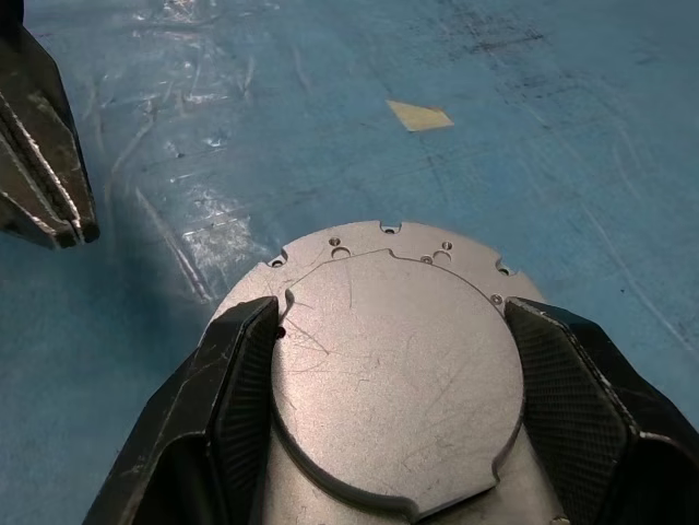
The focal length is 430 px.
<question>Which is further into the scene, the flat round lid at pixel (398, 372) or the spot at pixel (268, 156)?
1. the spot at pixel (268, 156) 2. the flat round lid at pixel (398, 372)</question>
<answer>1</answer>
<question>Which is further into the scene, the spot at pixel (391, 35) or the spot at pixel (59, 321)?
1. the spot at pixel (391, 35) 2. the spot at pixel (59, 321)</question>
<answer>1</answer>
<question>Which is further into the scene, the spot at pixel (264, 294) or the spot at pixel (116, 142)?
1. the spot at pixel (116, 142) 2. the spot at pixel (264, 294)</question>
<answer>1</answer>
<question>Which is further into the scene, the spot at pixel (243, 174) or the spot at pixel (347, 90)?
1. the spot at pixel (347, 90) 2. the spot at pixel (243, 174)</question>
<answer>1</answer>
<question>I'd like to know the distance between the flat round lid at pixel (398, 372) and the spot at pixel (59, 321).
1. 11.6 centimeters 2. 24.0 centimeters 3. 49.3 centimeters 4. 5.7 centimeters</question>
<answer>1</answer>
